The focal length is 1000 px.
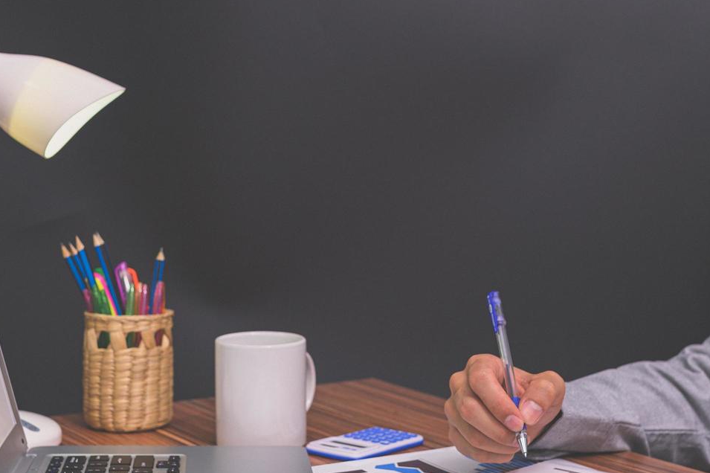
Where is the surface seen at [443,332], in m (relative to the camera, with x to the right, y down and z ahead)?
(0.15, 0.16, 1.66)

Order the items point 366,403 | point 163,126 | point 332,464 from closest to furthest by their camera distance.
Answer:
1. point 332,464
2. point 366,403
3. point 163,126

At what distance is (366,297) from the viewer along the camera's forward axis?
5.35 ft

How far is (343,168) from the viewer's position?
1602mm

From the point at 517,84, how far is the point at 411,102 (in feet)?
0.60

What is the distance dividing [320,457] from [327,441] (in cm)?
4

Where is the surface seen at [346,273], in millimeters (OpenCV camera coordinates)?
(-13, 60, 1624)

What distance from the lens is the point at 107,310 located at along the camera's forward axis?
112cm

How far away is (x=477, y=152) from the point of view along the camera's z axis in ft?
5.40

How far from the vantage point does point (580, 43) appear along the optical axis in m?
1.65

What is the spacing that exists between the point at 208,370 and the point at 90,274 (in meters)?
0.48

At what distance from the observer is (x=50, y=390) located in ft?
4.84

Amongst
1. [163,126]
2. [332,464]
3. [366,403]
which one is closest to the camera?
[332,464]

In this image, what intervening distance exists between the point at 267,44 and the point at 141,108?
218 mm

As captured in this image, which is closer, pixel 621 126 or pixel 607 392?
pixel 607 392

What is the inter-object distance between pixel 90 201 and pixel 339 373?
482 millimetres

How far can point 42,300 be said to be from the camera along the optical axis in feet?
4.81

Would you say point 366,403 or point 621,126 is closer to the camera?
point 366,403

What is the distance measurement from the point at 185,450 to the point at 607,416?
425mm

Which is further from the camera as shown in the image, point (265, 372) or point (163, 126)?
point (163, 126)

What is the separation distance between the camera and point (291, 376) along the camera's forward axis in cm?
103

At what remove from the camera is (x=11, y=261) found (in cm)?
145

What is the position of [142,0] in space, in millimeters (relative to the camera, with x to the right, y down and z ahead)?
(-314, -349, 1471)
